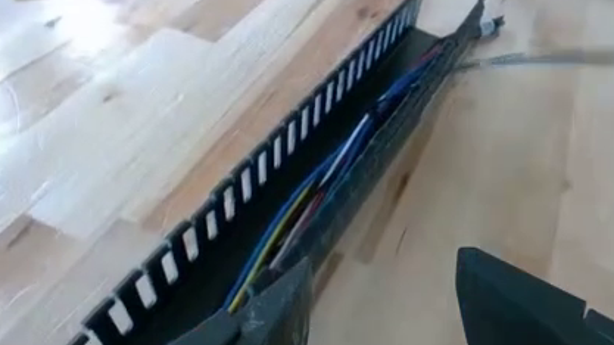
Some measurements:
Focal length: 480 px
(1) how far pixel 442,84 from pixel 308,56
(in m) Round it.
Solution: 0.11
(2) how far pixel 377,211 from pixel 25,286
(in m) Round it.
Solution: 0.18
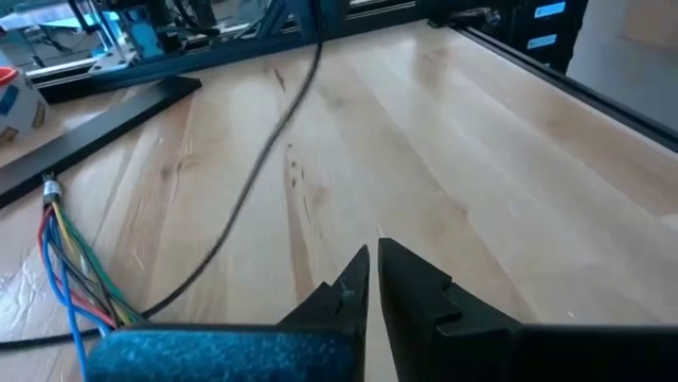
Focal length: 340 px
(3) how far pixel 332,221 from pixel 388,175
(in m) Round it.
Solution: 0.05
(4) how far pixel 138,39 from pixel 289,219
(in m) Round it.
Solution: 0.35
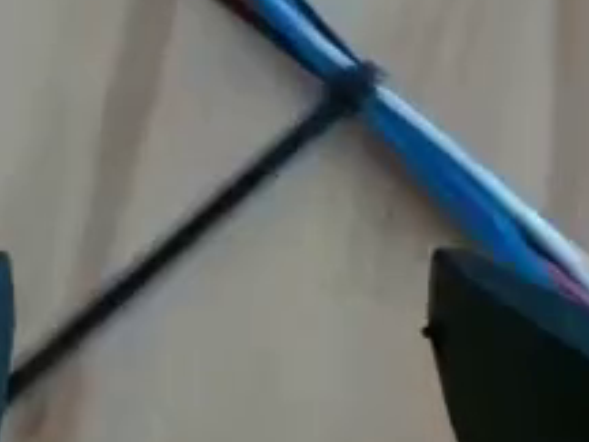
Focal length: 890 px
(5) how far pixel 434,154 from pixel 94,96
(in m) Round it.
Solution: 0.07
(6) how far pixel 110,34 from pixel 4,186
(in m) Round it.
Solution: 0.04
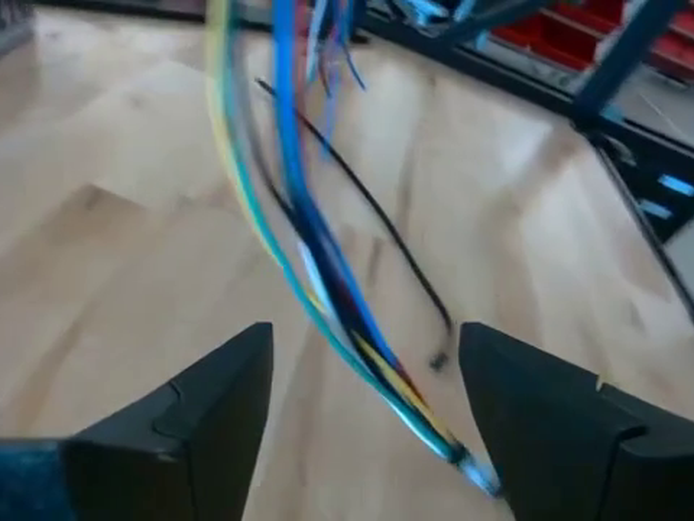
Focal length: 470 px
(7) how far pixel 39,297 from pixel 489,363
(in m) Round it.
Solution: 0.17
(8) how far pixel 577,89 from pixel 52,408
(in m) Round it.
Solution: 0.73
